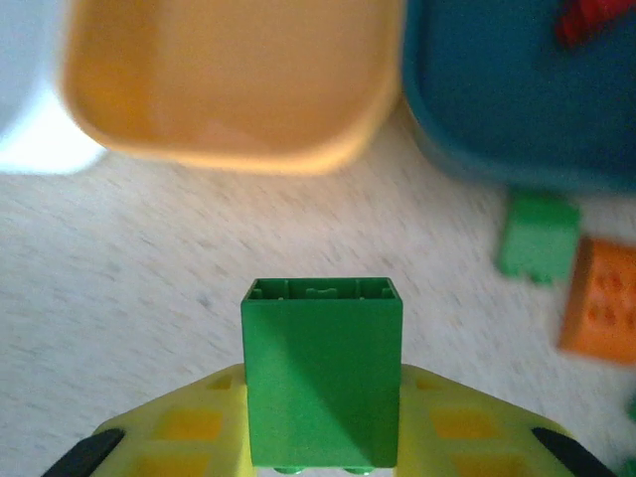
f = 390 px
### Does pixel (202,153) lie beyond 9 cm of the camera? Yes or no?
yes

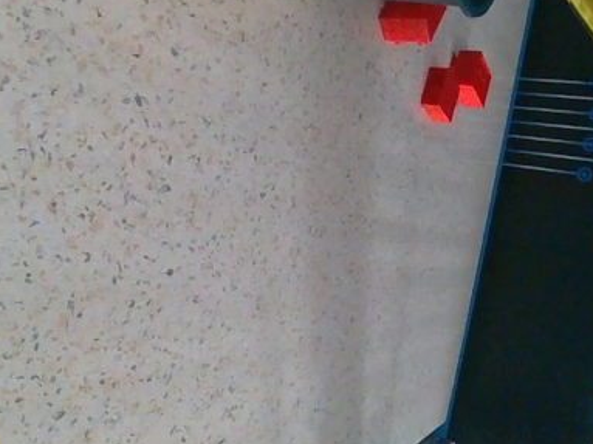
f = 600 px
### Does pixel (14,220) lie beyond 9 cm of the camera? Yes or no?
yes

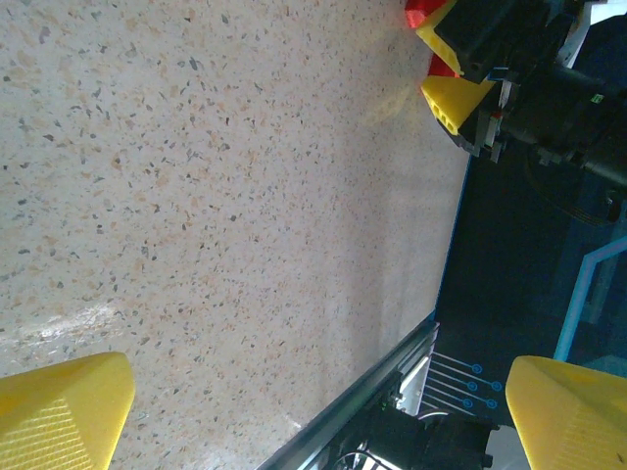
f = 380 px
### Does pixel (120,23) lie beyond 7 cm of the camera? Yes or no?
yes

